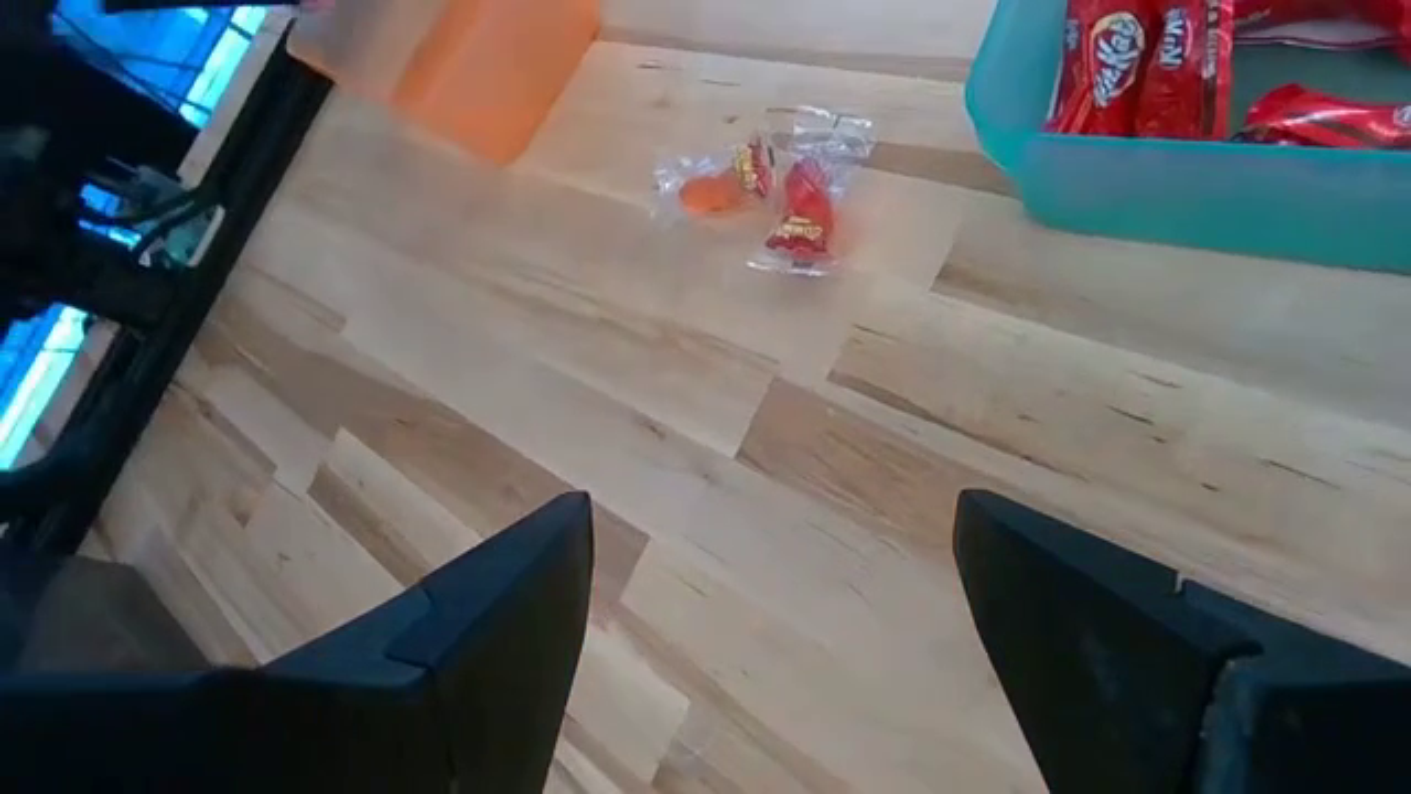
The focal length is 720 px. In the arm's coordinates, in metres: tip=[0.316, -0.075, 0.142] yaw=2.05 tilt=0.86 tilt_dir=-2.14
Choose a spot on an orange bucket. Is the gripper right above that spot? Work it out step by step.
Orange bucket: at (468, 62)
Going straight down, the gripper lands at: (985, 598)
Offset right in the picture ≈ -0.212 m
Offset up in the picture ≈ 0.270 m
Picture right, in the arm's axes = (cos(yaw), sin(yaw)) = (cos(2.05), sin(2.05)) = (-0.461, 0.887)
Picture up, in the arm's axes = (-sin(yaw), cos(yaw)) = (-0.887, -0.461)
Move = offset right * picture right + offset up * picture up = -0.212 * (-0.461, 0.887) + 0.270 * (-0.887, -0.461) = (-0.142, -0.313) m
Target = tip + move = (0.316, -0.075) + (-0.142, -0.313) = (0.174, -0.388) m
Distance to move = sqrt((-0.142)^2 + (-0.313)^2) = 0.344 m
Lined up (within 0.02 m)? 0.344 >= 0.02, so no
